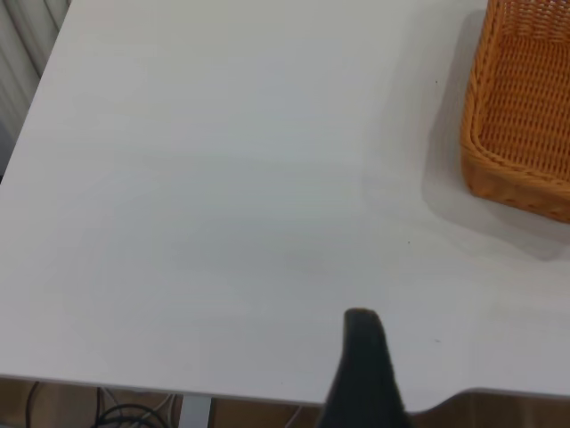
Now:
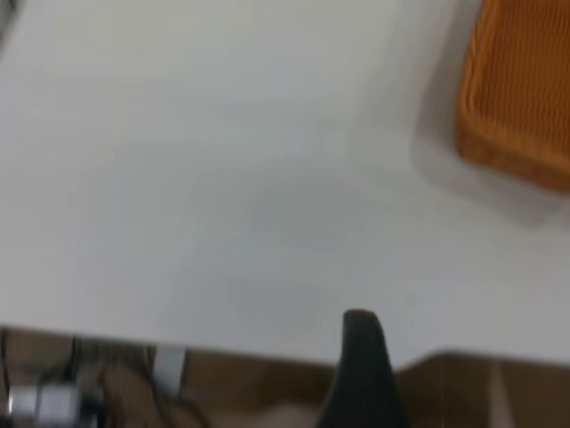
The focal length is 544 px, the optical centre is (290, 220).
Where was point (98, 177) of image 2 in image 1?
[123, 230]
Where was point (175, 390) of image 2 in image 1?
out of view
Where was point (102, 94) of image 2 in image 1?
[125, 152]
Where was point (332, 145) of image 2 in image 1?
[345, 188]
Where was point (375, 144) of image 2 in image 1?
[386, 184]
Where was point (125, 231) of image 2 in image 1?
[149, 279]
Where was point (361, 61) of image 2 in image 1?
[367, 109]
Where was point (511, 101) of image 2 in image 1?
[515, 137]
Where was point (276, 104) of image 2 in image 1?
[289, 153]
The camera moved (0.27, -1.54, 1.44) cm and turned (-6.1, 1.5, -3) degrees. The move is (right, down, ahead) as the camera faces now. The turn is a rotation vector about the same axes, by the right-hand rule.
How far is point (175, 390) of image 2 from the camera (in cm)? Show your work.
In image 1: out of view, so can't triangulate
Depth by eye ~ 112.9 cm
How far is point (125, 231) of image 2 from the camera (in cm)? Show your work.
In image 1: (149, 279)
Lens distortion: small
Corrected for the turn = (149, 279) rotated by (6.1, -1.5, 3) degrees = (133, 213)
Shift in y = 213 - 231 = -18 px
Pixels from centre = 213 - 220 = -7 px
Depth = (focal length * move down - pixels from centre * move ahead) / shift = (544 * (-1.54) - (-7) * 1.44) / (-18) = (-837.76 - (-10.08)) / (-18) = -827.68 / (-18) = 46.0 cm
